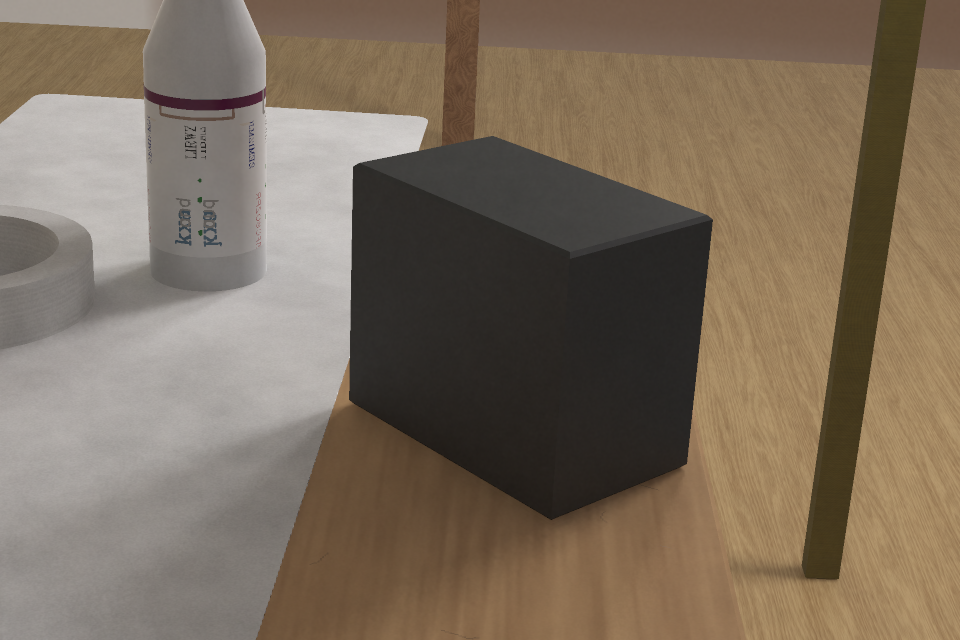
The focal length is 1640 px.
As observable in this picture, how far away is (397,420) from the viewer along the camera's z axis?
0.57 m

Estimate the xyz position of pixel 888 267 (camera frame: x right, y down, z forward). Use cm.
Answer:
(86.5, -11.1, 348.1)

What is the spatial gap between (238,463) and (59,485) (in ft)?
0.19

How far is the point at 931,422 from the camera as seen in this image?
9.153 ft

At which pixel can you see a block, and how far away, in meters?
(526, 318), 0.502 meters

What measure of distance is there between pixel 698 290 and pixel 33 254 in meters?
0.30

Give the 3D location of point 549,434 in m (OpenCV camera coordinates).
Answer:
(0.021, 0.035, 0.506)

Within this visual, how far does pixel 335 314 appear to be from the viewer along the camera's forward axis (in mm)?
662

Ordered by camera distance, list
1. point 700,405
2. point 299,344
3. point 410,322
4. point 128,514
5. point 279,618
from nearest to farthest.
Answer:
point 279,618 < point 128,514 < point 410,322 < point 299,344 < point 700,405

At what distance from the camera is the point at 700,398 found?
2.84m

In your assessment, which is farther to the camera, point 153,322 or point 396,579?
point 153,322

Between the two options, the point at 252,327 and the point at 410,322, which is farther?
the point at 252,327

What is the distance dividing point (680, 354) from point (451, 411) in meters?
0.08

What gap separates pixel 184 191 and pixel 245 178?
0.082ft

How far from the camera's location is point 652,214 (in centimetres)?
51.7

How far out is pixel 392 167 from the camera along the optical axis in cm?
55.0

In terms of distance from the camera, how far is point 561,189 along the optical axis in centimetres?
53.7

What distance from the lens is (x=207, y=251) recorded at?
2.202ft
